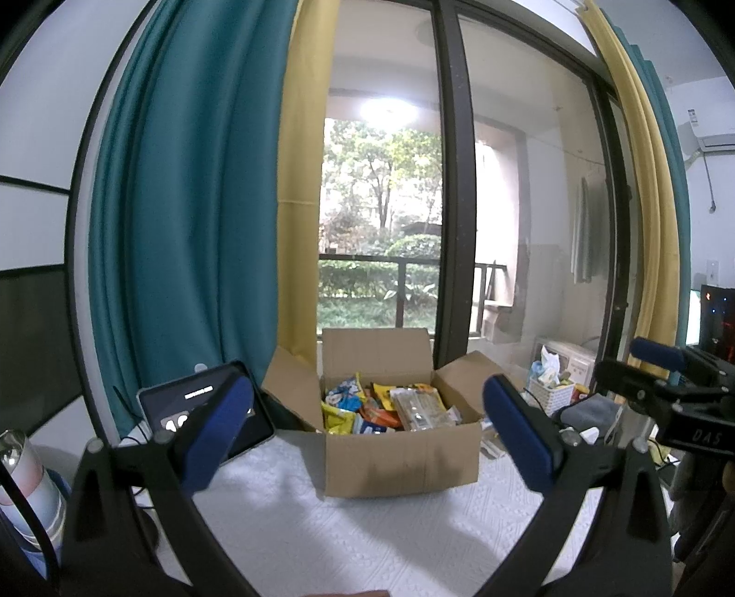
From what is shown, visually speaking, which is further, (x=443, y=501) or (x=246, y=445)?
(x=246, y=445)

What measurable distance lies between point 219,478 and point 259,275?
1.229 feet

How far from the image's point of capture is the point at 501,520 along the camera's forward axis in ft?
1.007

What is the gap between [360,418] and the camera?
431mm

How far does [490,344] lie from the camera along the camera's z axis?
0.782 meters

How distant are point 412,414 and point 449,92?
781 millimetres

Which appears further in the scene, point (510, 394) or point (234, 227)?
point (234, 227)

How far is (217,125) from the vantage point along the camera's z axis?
0.399m

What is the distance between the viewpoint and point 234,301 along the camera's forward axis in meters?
0.482

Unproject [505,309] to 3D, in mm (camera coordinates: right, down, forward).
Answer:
(406, 32, 770)

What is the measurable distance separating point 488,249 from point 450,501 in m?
0.611

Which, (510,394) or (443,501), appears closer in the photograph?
(510,394)

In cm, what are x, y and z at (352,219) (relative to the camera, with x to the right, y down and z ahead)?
(-3.5, -18.6, 64.9)

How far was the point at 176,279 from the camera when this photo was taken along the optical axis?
424 mm

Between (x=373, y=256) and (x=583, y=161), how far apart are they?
91.6 cm

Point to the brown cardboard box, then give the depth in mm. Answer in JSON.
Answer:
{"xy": [400, 457], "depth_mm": 379}

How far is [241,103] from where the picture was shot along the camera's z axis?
1.274ft

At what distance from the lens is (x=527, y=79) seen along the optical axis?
25.19 inches
